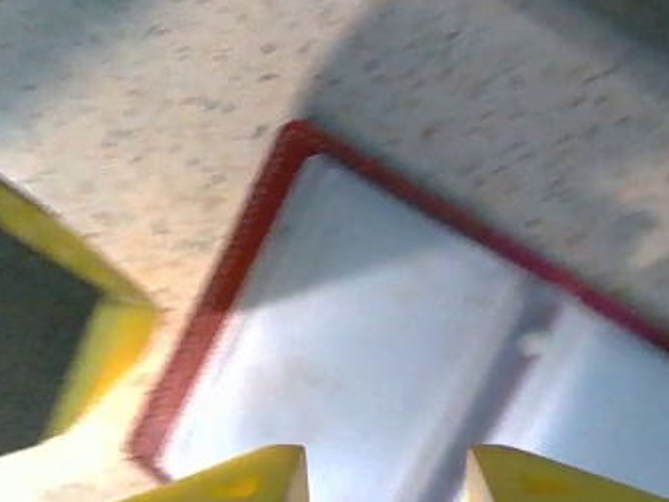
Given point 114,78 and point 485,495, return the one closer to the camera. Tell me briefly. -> Comparing point 114,78 and point 485,495, the smaller distance from the camera belongs to point 485,495.
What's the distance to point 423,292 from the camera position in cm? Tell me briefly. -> The range from the camera to point 423,292 is 17.5 centimetres.
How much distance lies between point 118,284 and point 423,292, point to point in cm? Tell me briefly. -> The distance separating point 118,284 and point 423,292 is roughly 7.1 centimetres.
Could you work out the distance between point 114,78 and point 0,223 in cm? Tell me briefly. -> Point 114,78 and point 0,223 are 8.4 centimetres apart.
